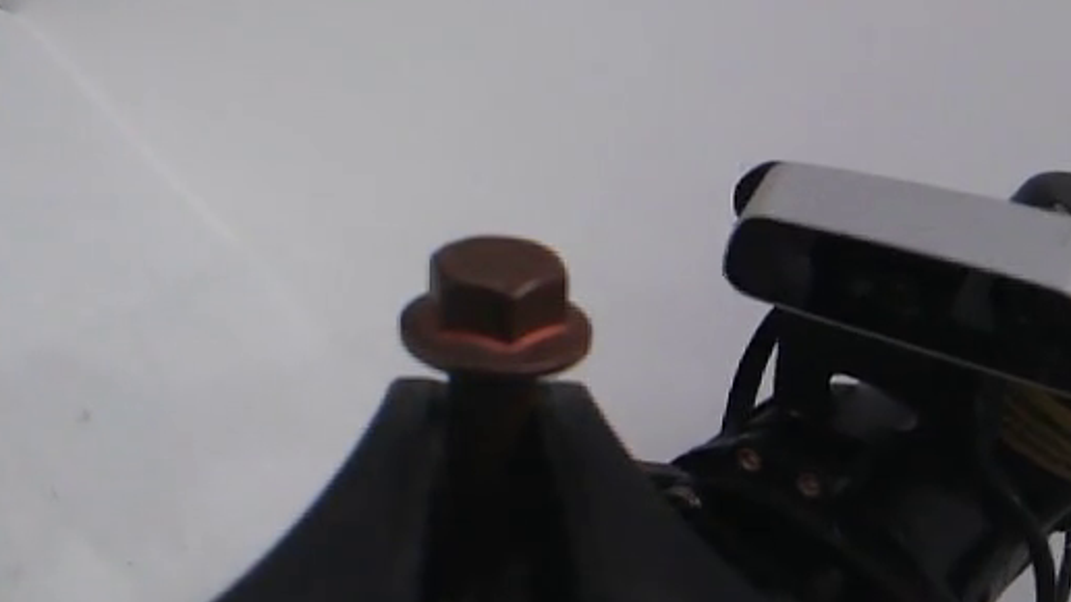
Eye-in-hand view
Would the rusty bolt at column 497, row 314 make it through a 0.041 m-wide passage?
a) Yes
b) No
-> a) Yes
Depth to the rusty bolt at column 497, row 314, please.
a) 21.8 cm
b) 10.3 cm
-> b) 10.3 cm
